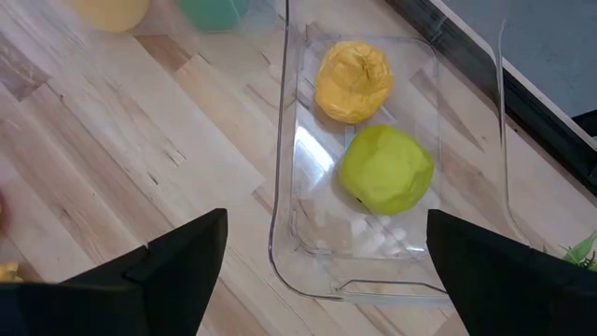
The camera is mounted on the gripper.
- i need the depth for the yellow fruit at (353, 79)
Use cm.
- Close to 25.3 cm.
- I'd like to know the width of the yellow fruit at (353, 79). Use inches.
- 2.5 in
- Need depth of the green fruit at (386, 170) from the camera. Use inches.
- 9.2 in, roughly.
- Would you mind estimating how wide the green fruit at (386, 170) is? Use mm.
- Looks like 71 mm.
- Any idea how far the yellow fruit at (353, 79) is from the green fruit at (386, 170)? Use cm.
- Best guess: 8.1 cm.
